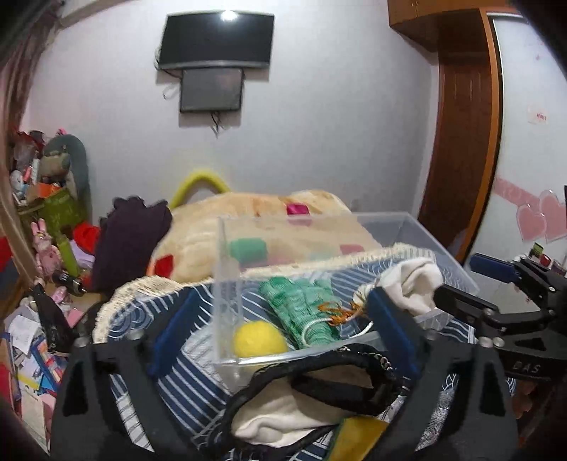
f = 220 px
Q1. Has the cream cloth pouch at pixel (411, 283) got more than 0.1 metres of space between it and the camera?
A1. yes

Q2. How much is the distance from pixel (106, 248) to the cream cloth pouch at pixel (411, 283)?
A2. Best guess: 0.73 metres.

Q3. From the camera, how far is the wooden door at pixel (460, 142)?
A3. I'd estimate 1.40 metres.

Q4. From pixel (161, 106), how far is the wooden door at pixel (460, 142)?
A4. My estimate is 2.45 metres.

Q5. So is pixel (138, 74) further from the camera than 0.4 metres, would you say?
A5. yes

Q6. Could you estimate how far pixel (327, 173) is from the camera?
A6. Around 1.66 metres.

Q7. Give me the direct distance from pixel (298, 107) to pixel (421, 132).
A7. Looks like 1.35 metres.

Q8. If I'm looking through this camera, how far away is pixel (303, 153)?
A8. Roughly 1.53 metres from the viewpoint.

